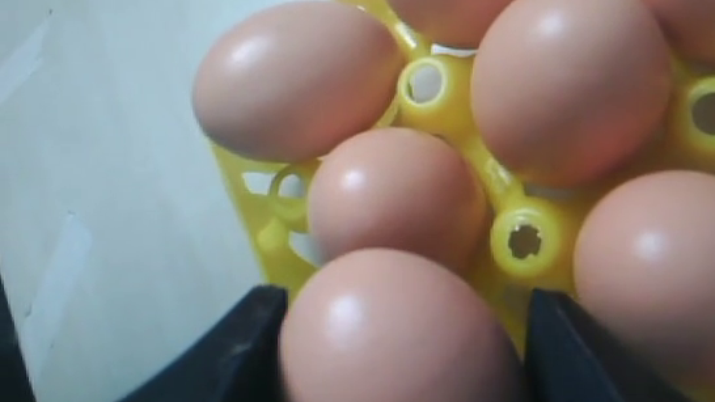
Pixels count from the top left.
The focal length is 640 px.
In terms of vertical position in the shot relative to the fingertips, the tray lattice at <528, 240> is further up.
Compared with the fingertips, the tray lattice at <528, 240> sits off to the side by 2.7 centimeters to the right.
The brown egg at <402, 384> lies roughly 2.9 centimeters from the fingertips.
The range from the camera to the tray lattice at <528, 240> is 14.7 centimeters.
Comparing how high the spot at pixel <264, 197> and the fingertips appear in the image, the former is higher.
